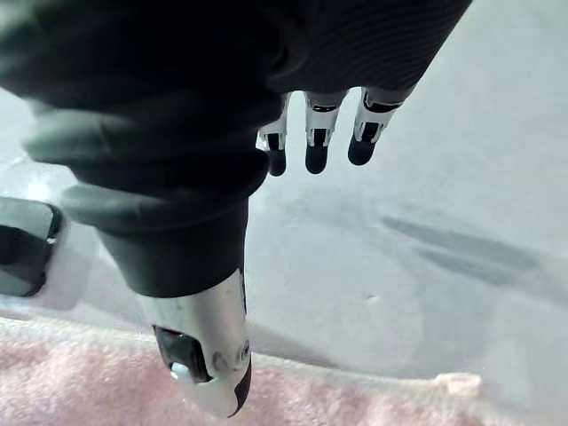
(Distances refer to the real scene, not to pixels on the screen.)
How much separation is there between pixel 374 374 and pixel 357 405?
2.4cm

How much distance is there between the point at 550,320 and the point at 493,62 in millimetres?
254

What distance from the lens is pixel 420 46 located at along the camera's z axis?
0.065m

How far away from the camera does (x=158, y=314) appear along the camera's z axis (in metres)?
0.065

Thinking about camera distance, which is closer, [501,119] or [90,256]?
[90,256]

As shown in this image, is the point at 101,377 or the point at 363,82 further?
the point at 101,377

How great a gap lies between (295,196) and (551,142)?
25.7cm

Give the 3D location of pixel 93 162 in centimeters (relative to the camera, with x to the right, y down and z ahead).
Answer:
(-3.2, -1.1, 4.6)

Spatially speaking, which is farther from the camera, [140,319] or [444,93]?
[444,93]

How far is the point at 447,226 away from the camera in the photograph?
0.738 feet

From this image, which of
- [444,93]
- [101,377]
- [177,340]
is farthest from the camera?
[444,93]

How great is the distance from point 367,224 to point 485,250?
10.0 cm

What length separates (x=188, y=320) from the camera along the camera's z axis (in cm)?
6.6

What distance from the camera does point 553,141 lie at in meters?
0.253

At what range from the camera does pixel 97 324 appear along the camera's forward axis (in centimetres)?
19.2

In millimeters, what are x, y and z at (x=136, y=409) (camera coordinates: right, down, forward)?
(-93, 123, 176)

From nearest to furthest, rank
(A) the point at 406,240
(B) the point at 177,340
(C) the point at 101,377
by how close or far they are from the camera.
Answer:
(B) the point at 177,340 < (C) the point at 101,377 < (A) the point at 406,240

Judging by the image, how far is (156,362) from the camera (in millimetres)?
185

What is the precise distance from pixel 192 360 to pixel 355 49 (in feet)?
0.289

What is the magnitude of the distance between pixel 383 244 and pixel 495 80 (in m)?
0.217

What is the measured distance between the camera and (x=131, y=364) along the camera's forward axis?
0.184 m

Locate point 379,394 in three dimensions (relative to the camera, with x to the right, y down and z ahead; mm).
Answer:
(73, 121, 189)

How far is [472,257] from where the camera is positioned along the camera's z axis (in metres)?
0.219
